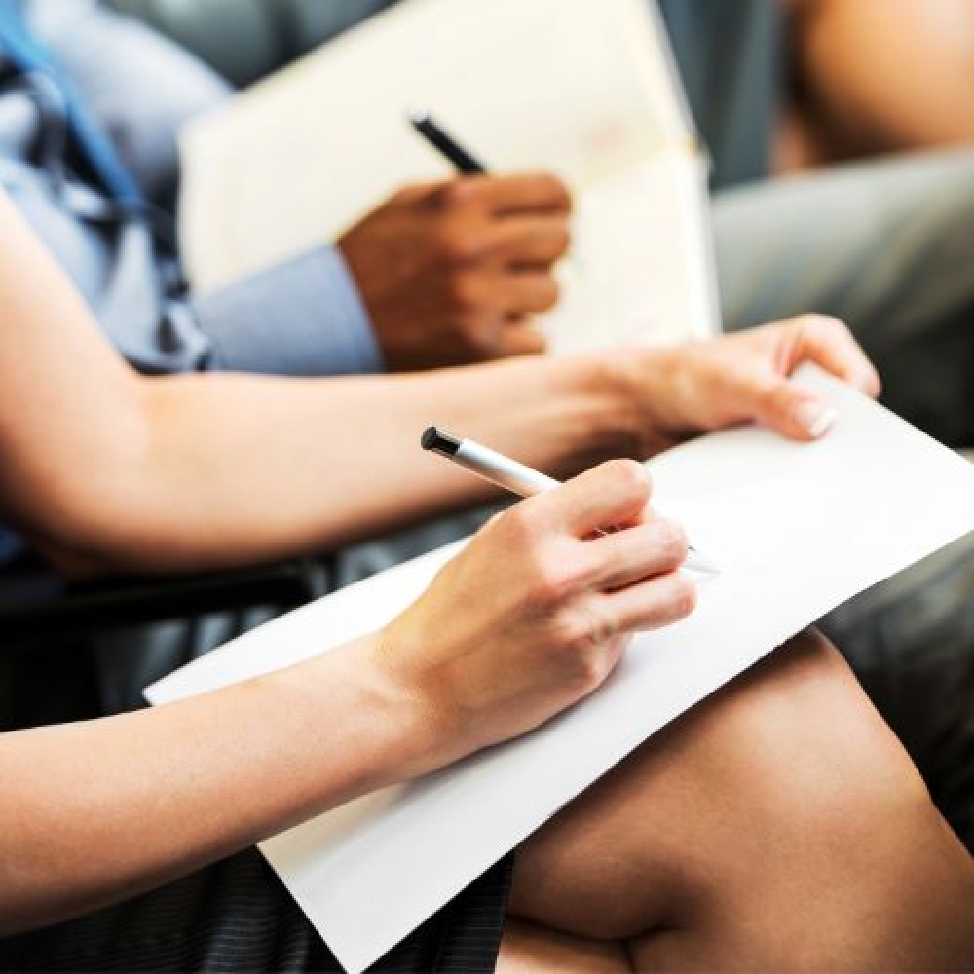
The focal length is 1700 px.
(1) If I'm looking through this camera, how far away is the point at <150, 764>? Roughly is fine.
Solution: It's roughly 71 cm from the lens.
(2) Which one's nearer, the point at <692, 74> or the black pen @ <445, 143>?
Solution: The black pen @ <445, 143> is nearer.
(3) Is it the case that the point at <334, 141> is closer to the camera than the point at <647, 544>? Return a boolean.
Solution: False
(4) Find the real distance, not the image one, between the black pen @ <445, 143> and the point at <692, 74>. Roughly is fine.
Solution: Just about 38 cm.
